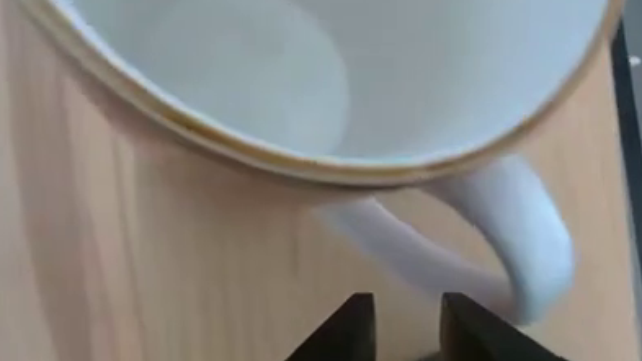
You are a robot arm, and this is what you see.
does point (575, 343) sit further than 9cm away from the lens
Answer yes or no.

yes

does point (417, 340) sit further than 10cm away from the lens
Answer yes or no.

yes

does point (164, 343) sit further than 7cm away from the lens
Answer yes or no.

yes

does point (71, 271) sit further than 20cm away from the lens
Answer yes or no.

yes

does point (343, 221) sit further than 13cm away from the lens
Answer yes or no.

yes

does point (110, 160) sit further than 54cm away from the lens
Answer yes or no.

no

